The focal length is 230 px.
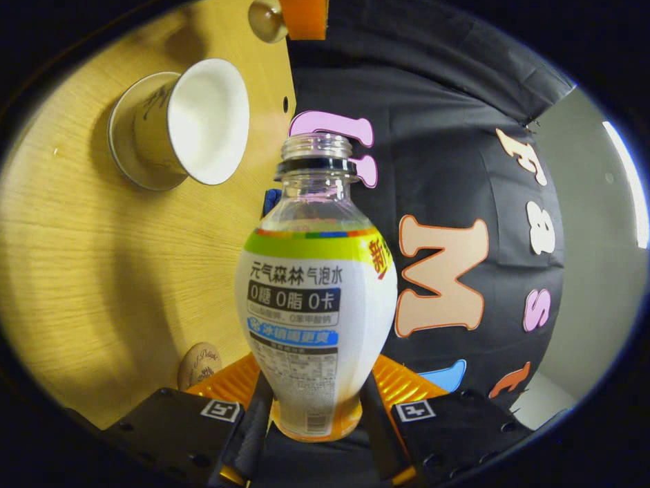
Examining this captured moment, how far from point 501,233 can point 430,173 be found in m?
0.364

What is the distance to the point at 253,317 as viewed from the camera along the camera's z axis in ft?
0.223

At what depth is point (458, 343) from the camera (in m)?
0.578

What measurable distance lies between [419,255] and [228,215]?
1.752 ft

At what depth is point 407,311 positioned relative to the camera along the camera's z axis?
0.608 metres

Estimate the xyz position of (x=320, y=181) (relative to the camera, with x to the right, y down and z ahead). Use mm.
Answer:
(-2, -27, 82)

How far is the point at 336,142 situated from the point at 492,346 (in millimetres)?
921

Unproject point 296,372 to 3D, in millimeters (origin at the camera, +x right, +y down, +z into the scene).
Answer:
(-10, 55, 70)

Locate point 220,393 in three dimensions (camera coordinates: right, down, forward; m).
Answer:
(-0.047, 0.076, 0.070)

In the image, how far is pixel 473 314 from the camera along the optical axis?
0.582m

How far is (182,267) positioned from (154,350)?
0.370 ft

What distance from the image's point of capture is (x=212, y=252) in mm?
287

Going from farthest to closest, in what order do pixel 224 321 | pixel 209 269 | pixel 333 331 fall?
pixel 224 321, pixel 209 269, pixel 333 331

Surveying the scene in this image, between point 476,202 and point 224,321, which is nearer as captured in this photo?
point 224,321

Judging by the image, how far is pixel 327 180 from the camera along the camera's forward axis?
0.082m

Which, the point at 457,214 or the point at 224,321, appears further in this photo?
the point at 457,214

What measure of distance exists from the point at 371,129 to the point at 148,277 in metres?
0.833

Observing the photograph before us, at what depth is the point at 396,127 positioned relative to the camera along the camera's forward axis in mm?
713

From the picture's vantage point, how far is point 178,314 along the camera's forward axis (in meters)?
0.200

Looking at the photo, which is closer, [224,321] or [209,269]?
[209,269]

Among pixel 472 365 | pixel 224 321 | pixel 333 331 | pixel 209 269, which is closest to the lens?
pixel 333 331

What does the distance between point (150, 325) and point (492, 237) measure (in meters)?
0.902

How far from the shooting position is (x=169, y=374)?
0.156m
